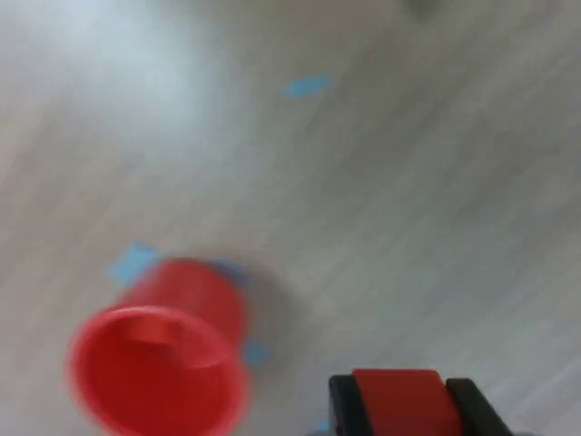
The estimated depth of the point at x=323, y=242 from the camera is 34 centimetres.
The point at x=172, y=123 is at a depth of 32 centimetres.
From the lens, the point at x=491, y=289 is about 34 centimetres away.
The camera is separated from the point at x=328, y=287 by 35 centimetres.
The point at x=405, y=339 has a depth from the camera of 36 centimetres.
